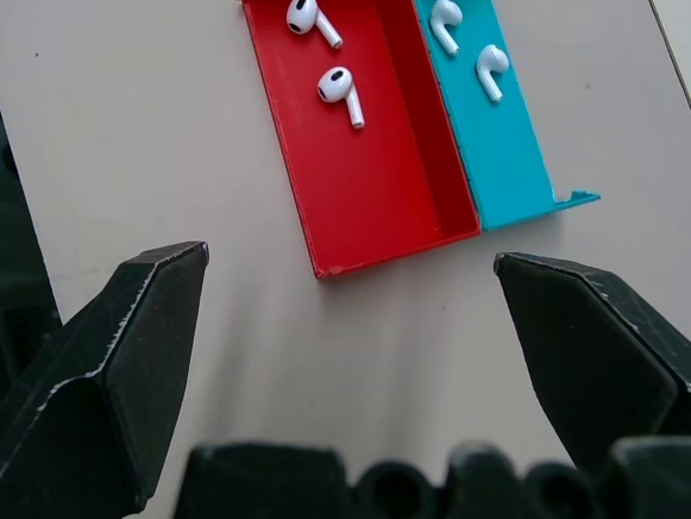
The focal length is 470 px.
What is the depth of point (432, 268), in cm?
23.4
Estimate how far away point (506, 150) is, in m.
0.254
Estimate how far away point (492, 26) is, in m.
0.265
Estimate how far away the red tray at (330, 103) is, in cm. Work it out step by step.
Physical size ≈ 7.8 cm
Edge pixels: (274, 119), (434, 75)
Size in the image = √((434 − 274)² + (119 − 75)²) = 166 px
Distance = focal length × physical size ÷ size in the image = 470 × 7.8 ÷ 166 = 22.1 cm
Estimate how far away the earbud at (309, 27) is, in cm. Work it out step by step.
Physical size ≈ 1.6 cm
Edge pixels: (299, 34), (325, 16)
Size in the image = √((325 − 299)² + (34 − 16)²) = 32 px
Distance = focal length × physical size ÷ size in the image = 470 × 1.6 ÷ 32 = 23.5 cm
